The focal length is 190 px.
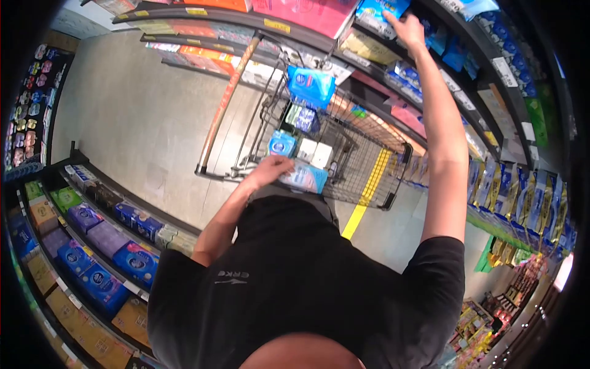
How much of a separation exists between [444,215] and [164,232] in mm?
1559

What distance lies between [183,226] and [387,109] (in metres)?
1.667

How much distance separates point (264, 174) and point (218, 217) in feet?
0.486

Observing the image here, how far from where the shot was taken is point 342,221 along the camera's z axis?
1497 millimetres

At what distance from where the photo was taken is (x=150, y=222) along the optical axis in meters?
1.151

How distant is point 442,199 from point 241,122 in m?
1.294

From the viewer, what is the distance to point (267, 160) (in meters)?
0.464

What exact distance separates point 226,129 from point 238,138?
11.5 centimetres

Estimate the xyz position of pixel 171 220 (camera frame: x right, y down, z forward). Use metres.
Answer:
(-1.052, 0.309, 1.356)

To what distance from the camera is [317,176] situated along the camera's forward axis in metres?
0.642

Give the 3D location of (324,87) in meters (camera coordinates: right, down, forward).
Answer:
(0.097, -0.304, 0.536)

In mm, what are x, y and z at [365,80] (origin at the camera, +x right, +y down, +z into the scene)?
(360, -521, 801)

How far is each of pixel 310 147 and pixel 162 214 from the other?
145.9cm

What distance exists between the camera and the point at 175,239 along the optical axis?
116.1 centimetres

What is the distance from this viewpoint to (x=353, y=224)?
1.521 meters

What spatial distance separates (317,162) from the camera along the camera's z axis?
0.666 m

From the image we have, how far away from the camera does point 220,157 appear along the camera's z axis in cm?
130.4

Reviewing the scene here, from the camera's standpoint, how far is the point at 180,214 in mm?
1409
